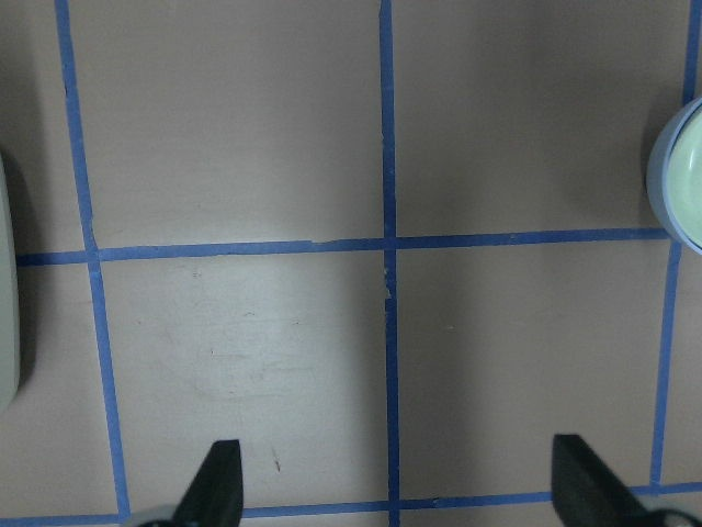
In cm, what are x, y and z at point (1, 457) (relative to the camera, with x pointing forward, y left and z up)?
(43.7, 30.5, -16.6)

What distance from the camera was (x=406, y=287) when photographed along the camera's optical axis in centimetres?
42.4

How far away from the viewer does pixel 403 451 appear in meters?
0.45

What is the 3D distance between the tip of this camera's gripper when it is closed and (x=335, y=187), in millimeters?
276

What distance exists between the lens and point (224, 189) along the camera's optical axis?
0.40 metres

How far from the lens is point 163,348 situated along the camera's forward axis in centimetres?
42.6

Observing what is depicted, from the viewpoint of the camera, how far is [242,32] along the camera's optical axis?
0.38 m

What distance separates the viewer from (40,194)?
1.311 feet

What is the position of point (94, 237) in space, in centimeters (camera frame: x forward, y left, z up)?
(40.7, 20.7, 2.2)

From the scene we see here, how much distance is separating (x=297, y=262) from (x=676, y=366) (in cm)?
34.3

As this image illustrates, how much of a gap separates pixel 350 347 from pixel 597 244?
22.4 cm

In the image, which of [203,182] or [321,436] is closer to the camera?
[203,182]

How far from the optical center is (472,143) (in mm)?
405

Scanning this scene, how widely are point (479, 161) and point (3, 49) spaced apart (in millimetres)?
373

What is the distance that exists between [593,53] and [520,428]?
12.51 inches

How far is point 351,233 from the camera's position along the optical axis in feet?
1.36

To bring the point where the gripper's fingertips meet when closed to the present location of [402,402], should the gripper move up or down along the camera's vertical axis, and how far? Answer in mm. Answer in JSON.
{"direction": "down", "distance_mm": 61}

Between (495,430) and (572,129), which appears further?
(495,430)

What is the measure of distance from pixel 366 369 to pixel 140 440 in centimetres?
20.5

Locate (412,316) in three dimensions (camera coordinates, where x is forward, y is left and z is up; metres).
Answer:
(0.429, -0.050, -0.043)

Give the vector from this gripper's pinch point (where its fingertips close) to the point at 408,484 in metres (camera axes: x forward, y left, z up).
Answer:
(0.297, -0.037, -0.139)

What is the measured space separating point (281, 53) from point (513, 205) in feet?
0.72

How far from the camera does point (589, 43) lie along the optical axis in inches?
15.54

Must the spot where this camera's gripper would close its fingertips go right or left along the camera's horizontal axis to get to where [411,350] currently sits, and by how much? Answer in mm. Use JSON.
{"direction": "right", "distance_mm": 37}

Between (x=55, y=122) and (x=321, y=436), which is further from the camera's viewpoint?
(x=321, y=436)
